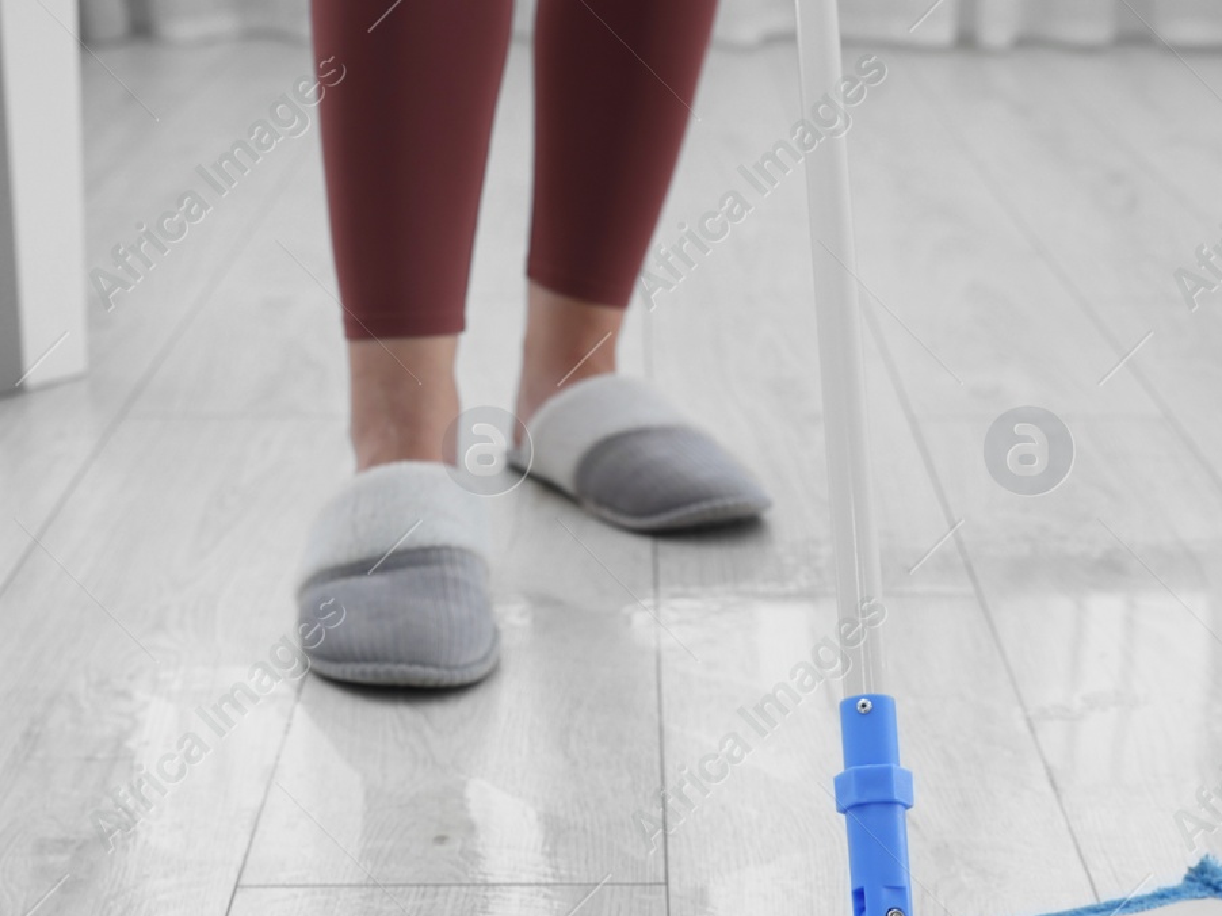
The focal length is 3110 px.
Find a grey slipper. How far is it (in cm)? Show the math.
Pixel: (638, 458)
Edge pixels: (534, 416), (764, 510)
Size in the image = √((764 - 534)² + (510 - 416)²) = 248 px
True size ≈ 14.9 cm
Depth = focal length · true size / size in the image = 3110 · 14.9 / 248 = 186.9 cm
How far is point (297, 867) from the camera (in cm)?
142.8
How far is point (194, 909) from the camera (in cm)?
138.9
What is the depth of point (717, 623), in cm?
172.0
